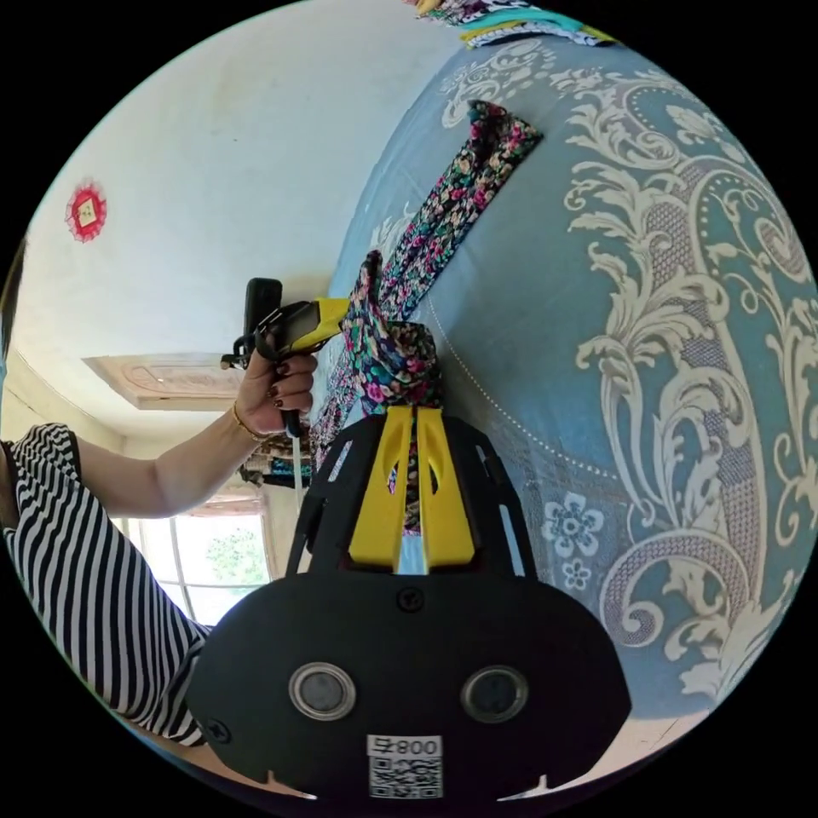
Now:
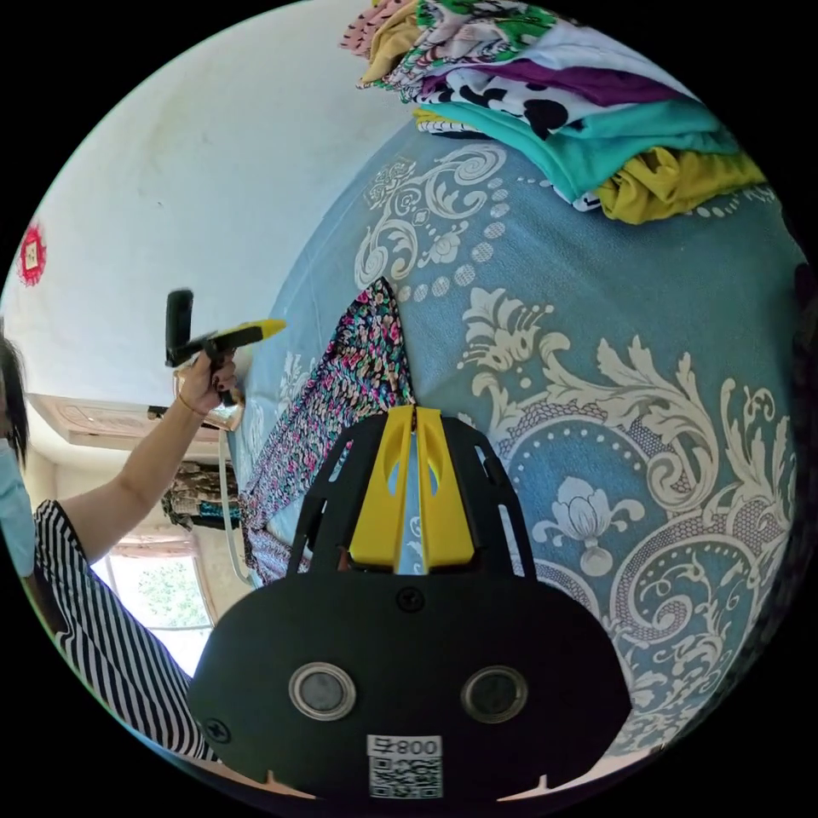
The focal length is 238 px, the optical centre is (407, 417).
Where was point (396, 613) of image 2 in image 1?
on the gripper
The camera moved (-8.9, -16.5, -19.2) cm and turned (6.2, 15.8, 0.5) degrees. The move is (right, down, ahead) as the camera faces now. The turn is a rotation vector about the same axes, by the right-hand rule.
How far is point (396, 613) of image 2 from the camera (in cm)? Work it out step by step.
Match in image 1: it moves with the camera, so can't triangulate
Estimated depth ~ 4.2 cm
